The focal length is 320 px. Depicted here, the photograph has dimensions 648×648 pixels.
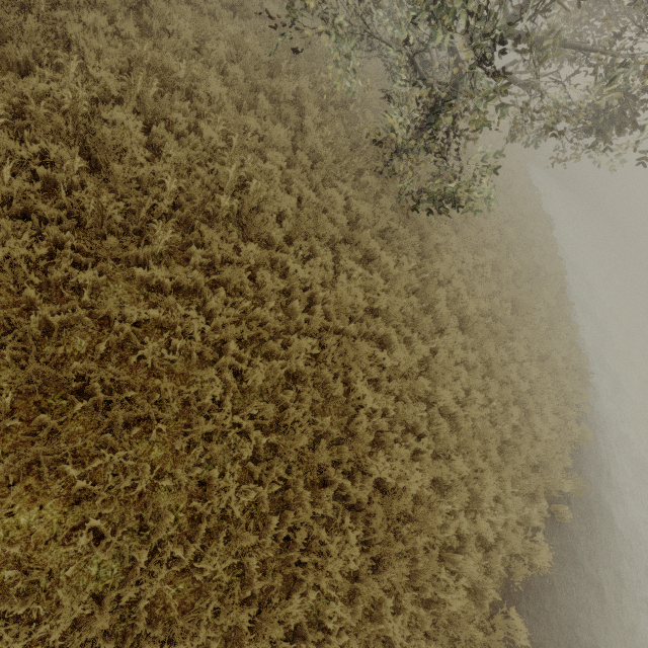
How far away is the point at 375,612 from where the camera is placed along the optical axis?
16.3ft

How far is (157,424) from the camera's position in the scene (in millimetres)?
4301

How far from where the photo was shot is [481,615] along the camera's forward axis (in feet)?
18.2

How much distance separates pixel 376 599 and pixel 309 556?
3.65 feet

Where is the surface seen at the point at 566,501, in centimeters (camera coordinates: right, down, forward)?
(727, 533, 971)

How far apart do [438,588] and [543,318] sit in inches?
501

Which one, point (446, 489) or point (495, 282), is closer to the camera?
point (446, 489)

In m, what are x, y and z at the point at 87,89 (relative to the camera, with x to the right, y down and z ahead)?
(-3.72, -3.69, 5.10)

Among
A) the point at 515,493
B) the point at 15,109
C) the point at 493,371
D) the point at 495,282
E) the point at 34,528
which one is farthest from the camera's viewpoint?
the point at 495,282

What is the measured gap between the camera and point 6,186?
13.6 ft

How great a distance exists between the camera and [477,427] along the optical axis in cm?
820

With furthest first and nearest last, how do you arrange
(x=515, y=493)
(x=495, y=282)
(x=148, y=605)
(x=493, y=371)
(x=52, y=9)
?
(x=495, y=282)
(x=493, y=371)
(x=515, y=493)
(x=52, y=9)
(x=148, y=605)

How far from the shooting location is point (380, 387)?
6.92m

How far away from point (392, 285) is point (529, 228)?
1524cm

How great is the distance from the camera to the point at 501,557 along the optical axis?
23.3 ft

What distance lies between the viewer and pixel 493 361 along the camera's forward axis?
9438mm

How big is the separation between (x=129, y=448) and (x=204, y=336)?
6.03 feet

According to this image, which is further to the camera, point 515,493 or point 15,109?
point 515,493

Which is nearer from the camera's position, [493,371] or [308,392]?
[308,392]

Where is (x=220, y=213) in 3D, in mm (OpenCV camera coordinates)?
(-1958, -2092, 6113)

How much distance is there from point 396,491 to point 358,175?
8.56 m

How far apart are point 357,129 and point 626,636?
53.8 feet

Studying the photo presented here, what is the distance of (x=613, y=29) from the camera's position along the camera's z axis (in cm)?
563
